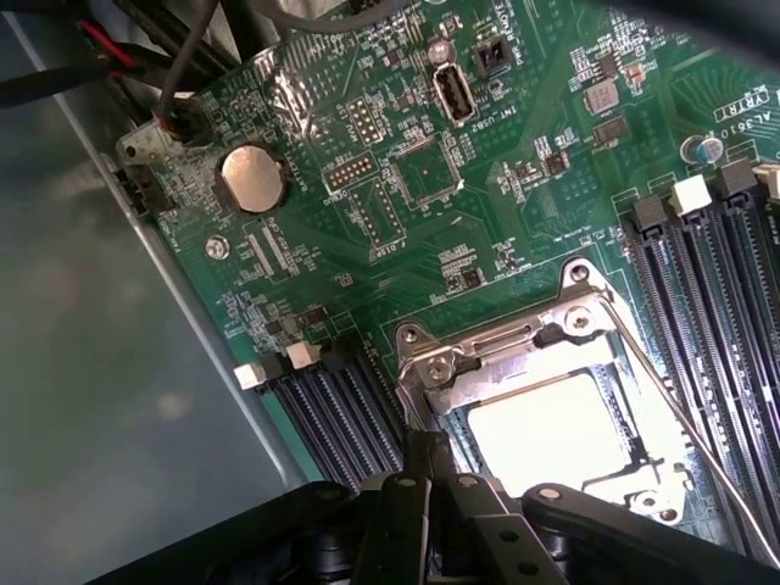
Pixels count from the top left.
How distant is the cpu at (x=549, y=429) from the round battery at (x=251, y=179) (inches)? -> Close to 4.8 in.
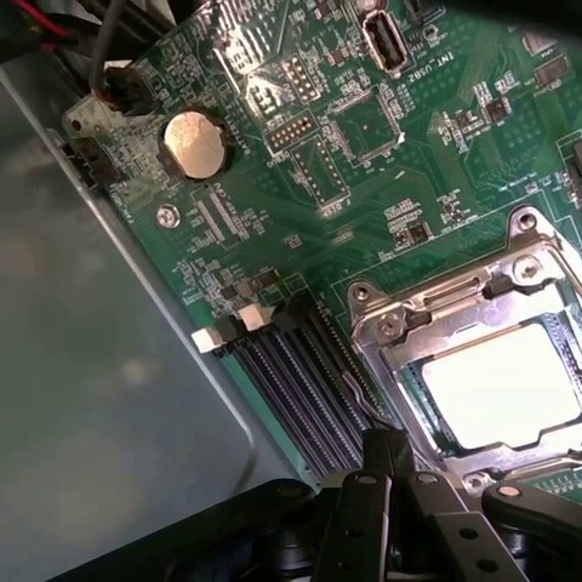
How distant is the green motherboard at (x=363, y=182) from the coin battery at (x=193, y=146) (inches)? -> Close to 2.1 in.
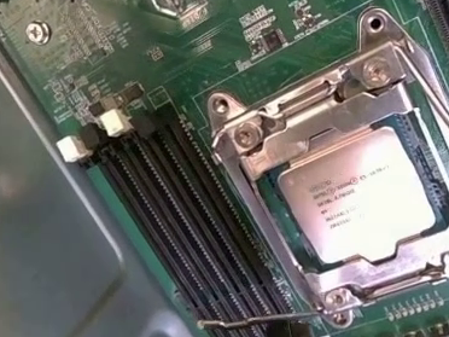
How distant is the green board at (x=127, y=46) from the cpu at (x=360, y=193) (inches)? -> Close to 3.7 in.
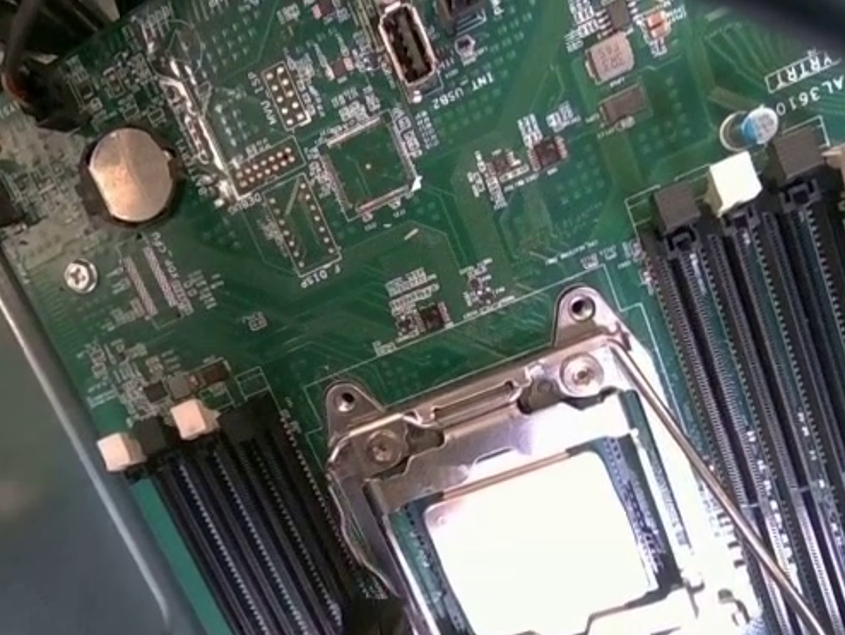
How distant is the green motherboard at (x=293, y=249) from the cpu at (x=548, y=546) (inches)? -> Close to 3.5 in.
